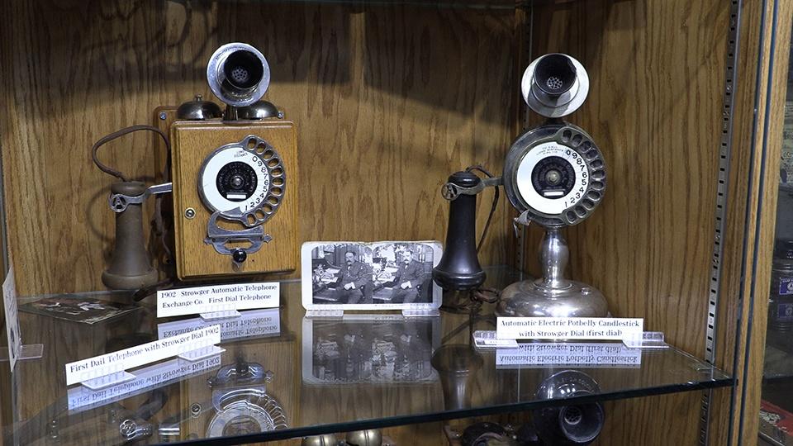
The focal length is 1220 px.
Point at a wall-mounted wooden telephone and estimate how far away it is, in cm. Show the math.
Location: (215, 182)
Edges: (152, 284), (266, 61)
Span in pixels = sqrt((266 - 152)^2 + (284 - 61)^2) = 250 px
Actual span: about 33.2 cm
Depth = focal length * actual span / span in pixels = 1220 * 33.2 / 250 = 162.0 cm
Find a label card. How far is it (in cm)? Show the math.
Location: (140, 355)
Edges: (66, 375), (220, 332)
Span in pixels = sqrt((220 - 66)^2 + (375 - 332)^2) = 160 px
Actual span: about 19.0 cm
Depth = focal length * actual span / span in pixels = 1220 * 19.0 / 160 = 144.9 cm
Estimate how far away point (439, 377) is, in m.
1.49
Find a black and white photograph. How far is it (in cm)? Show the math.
Location: (369, 273)
Edges: (303, 275), (430, 273)
Span in pixels = sqrt((430 - 303)^2 + (275 - 273)^2) = 127 px
Actual span: about 17.5 cm
Depth = focal length * actual span / span in pixels = 1220 * 17.5 / 127 = 168.1 cm
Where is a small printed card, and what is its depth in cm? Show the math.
Location: (568, 327)
Edges: (496, 329), (643, 327)
Span in pixels = sqrt((643 - 496)^2 + (329 - 327)^2) = 147 px
Actual span: about 18.7 cm
Depth = focal length * actual span / span in pixels = 1220 * 18.7 / 147 = 155.2 cm
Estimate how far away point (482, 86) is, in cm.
188.6
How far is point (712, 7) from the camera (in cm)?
145.3
